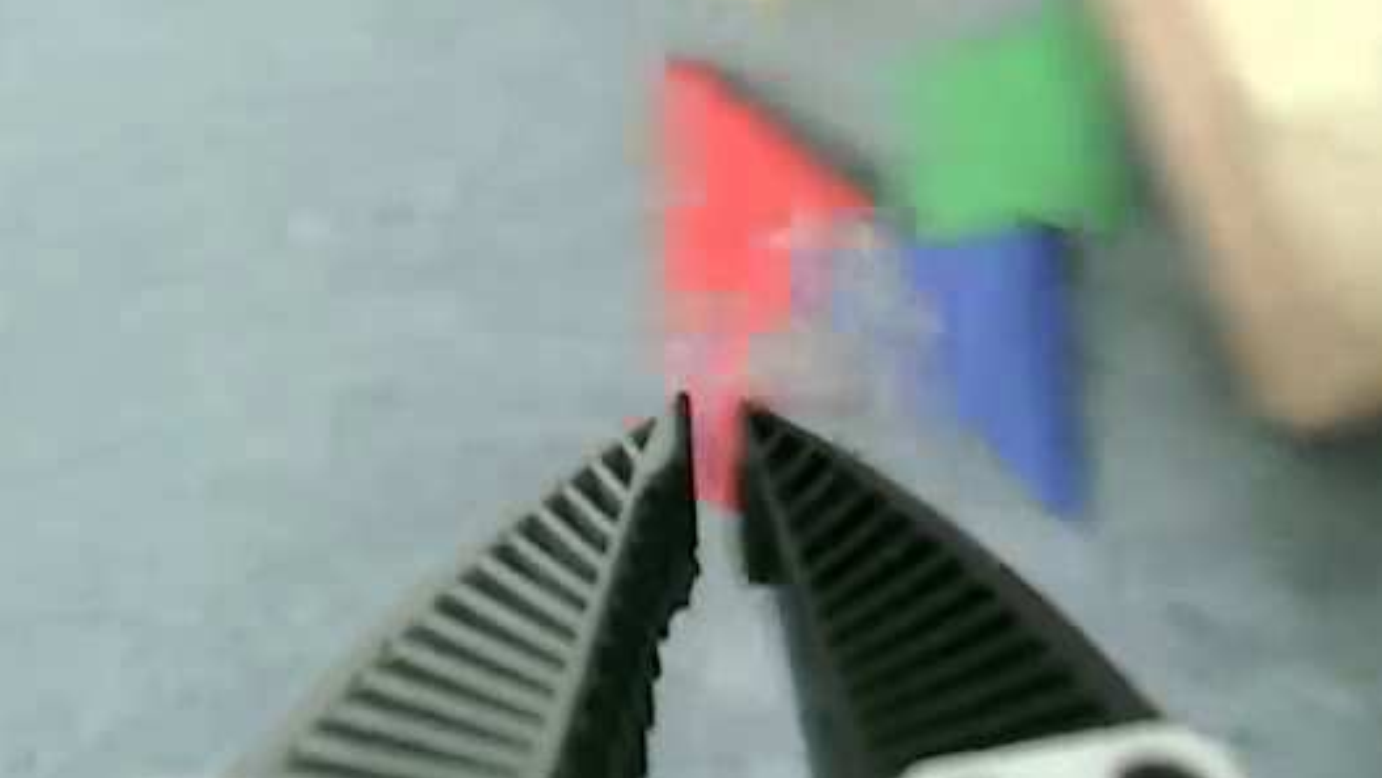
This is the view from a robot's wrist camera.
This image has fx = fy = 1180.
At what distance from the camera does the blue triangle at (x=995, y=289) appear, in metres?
The depth is 0.20 metres.
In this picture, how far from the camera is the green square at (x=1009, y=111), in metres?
I'd estimate 0.20 metres.
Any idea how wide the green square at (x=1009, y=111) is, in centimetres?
That'd be about 4 centimetres.
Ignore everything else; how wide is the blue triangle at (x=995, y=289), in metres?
I'd put it at 0.02 metres.
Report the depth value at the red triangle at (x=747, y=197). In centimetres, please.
The red triangle at (x=747, y=197) sits about 23 centimetres away.
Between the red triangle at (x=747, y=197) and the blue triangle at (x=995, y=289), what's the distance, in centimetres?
Somewhere around 6 centimetres.
